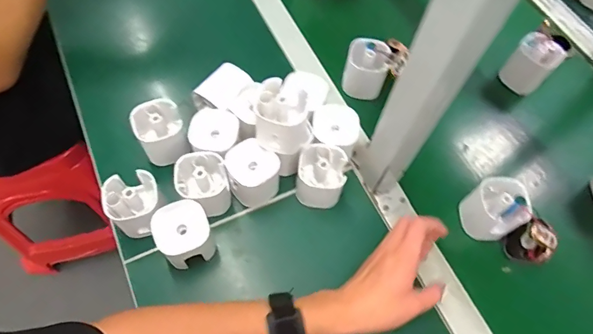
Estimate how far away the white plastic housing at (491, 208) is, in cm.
47.3
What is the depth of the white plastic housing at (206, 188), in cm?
47.0
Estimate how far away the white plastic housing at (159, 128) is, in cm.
48.7
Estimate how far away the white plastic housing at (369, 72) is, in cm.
56.0
